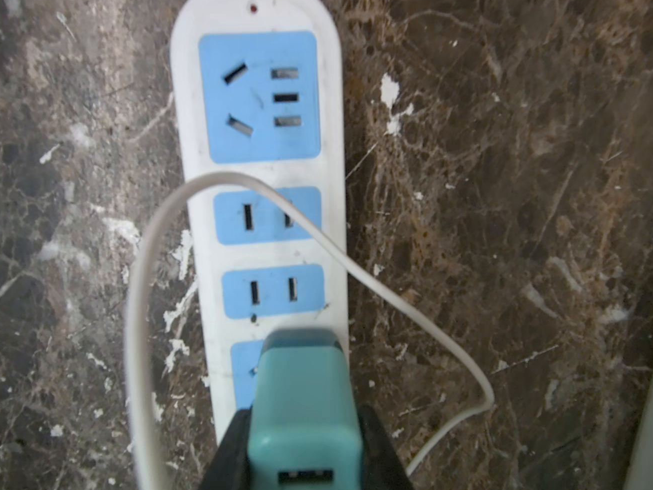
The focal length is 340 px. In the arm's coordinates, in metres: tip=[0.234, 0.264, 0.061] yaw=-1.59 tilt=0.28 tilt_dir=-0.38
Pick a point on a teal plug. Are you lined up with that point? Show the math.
Teal plug: at (304, 448)
Going straight down, the gripper lands at: (302, 425)
Gap right in the picture ≈ -0.002 m
Gap up in the picture ≈ 0.013 m, after correcting for the viewing angle (in raw pixels, the point is below the landing spot)
Picture right, in the arm's axes = (cos(yaw), sin(yaw)) = (cos(-1.59), sin(-1.59)) = (-0.019, -1.000)
Picture up, in the arm's axes = (-sin(yaw), cos(yaw)) = (1.000, -0.019)
Move = gap right · picture right + gap up · picture up = -0.002 · (-0.019, -1.000) + 0.013 · (1.000, -0.019) = (0.013, 0.002) m
Target = tip + move = (0.234, 0.264) + (0.013, 0.002) = (0.247, 0.266) m
Distance to move = √(0.013² + 0.002²) = 0.013 m
Lined up (within 0.02 m)? 0.013 < 0.02, so yes
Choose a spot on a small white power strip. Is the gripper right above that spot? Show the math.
Small white power strip: at (254, 45)
Going straight down, the gripper lands at: (302, 425)
Gap right in the picture ≈ -0.012 m
Gap up in the picture ≈ 0.099 m
Picture right, in the arm's axes = (cos(yaw), sin(yaw)) = (cos(-1.59), sin(-1.59)) = (-0.019, -1.000)
Picture up, in the arm's axes = (-sin(yaw), cos(yaw)) = (1.000, -0.019)
Move = gap right · picture right + gap up · picture up = -0.012 · (-0.019, -1.000) + 0.099 · (1.000, -0.019) = (0.099, 0.010) m
Target = tip + move = (0.234, 0.264) + (0.099, 0.010) = (0.333, 0.274) m
Distance to move = √(0.099² + 0.010²) = 0.100 m
Lined up (within 0.02 m)? 0.100 ≥ 0.02, so no
